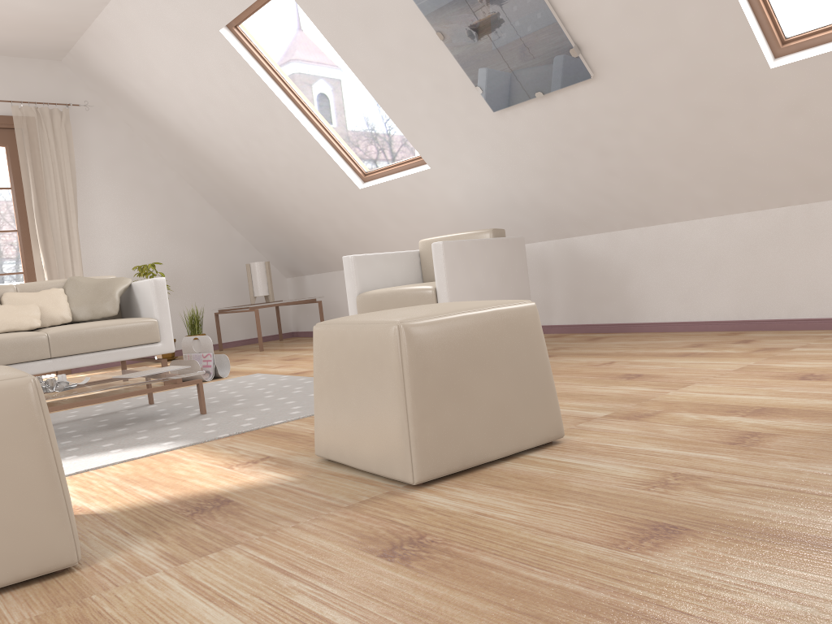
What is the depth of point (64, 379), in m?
2.965
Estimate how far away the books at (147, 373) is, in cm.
316.8
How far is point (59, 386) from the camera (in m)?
2.806
